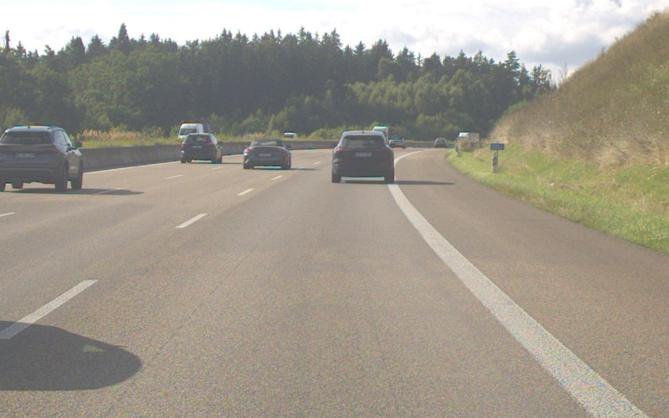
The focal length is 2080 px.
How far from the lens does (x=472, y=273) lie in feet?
75.0

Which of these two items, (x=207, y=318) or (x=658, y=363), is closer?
(x=658, y=363)

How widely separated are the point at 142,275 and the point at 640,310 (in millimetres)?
6082

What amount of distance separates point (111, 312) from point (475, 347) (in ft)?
12.6

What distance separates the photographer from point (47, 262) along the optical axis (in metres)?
24.3

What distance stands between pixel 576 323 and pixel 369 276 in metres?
5.36

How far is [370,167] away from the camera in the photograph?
6262 cm

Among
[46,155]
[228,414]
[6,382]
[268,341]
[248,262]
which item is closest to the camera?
[228,414]

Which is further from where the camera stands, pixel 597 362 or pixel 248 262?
pixel 248 262

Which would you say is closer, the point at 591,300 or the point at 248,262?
the point at 591,300

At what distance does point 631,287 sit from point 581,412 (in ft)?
30.7

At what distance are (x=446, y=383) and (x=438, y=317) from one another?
456 cm

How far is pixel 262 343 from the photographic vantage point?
1519 centimetres

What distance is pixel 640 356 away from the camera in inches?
573

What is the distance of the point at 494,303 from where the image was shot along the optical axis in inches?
745

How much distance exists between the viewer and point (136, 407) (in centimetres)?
1169

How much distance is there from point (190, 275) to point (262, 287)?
1.97 metres

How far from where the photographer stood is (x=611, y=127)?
7217 centimetres

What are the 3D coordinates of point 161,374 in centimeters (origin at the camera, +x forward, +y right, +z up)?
(1331, -111, -105)

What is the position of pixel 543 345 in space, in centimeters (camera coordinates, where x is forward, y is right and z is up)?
(1523, 153, -99)

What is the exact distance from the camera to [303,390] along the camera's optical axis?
12332 mm

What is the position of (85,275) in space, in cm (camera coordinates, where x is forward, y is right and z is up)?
(2196, -263, -70)

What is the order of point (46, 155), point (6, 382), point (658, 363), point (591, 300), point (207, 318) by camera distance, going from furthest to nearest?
point (46, 155) > point (591, 300) > point (207, 318) > point (658, 363) > point (6, 382)
